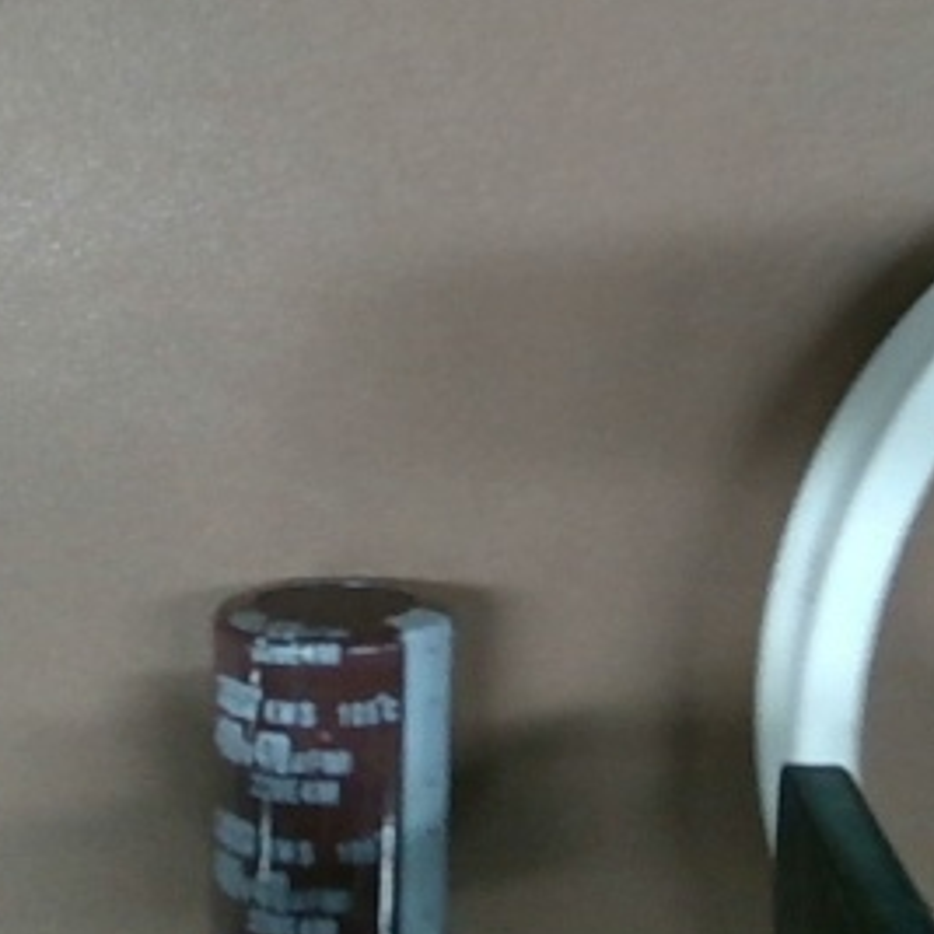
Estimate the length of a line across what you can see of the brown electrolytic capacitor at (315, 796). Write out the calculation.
Physical size ~ 2.7 cm
Edge pixels: (221, 793), (449, 801)
Size in the image = sqrt((449 - 221)**2 + (801 - 793)**2) = 228 px
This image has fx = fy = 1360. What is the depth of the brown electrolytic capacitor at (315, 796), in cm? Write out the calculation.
Depth = focal length * physical size / size in the image = 1360 * 2.7 / 228 = 16.1 cm
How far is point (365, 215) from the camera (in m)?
0.181
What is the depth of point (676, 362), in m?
0.180
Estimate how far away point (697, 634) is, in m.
0.181
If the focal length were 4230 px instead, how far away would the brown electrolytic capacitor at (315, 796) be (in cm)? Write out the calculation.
Depth = focal length * physical size / size in the image = 4230 * 2.7 / 228 = 50.1 cm
